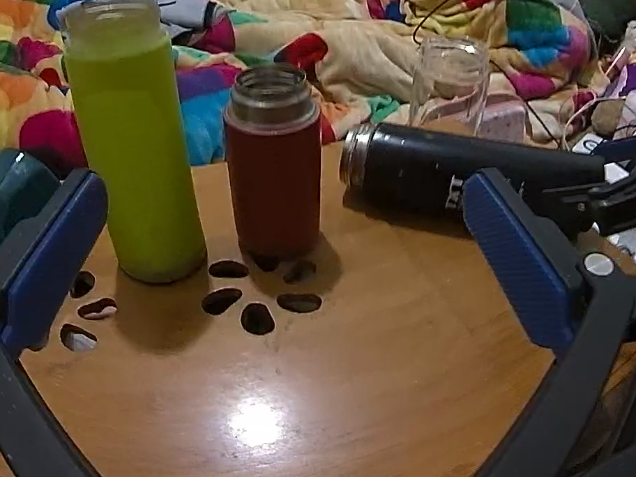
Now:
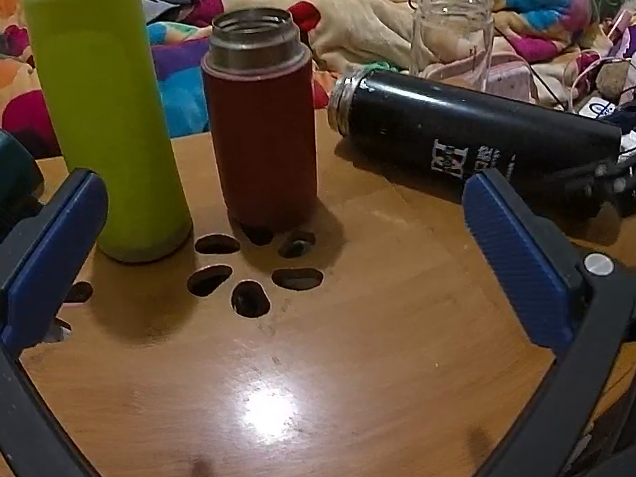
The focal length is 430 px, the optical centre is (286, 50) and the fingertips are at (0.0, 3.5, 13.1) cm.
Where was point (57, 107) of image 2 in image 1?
[94, 150]
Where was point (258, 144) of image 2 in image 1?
[271, 187]
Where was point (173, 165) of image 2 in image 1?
[192, 198]
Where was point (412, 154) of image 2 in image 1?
[407, 195]
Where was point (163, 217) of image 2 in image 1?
[181, 243]
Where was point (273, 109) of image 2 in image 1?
[285, 159]
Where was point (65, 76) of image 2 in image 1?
[104, 125]
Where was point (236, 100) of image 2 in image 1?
[253, 150]
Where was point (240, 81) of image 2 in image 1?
[258, 134]
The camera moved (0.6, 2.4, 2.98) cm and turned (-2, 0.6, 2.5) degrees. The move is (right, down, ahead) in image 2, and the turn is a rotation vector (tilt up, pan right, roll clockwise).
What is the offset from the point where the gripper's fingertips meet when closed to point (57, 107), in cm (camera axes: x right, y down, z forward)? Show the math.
Same point in image 1: (94, 150)
Lens distortion: too large to triangulate
Depth by eye: about 18.8 cm
Right of the camera: about -11.2 cm
Down from the camera: about 2.8 cm
Offset = (right, down, depth) - fingertips = (-11.2, 2.8, 18.8) - (0.0, 3.5, 13.1) = (-11.2, -0.7, 5.7) cm
Would closing now pinch that exact spot? no
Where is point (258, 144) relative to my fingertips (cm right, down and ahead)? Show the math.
Same point in image 1: (271, 187)
Lens distortion: too large to triangulate
Depth by eye: about 22.3 cm
Right of the camera = (x - centre x) * depth / focal length = (258 - 286) * 22.3 / 430 = -1.5 cm
Down from the camera = (y - centre y) * depth / focal length = (144 - 50) * 22.3 / 430 = 4.9 cm
Offset = (right, down, depth) - fingertips = (-1.5, 4.9, 22.3) - (0.0, 3.5, 13.1) = (-1.5, 1.4, 9.2) cm
Would closing now pinch that exact spot? no
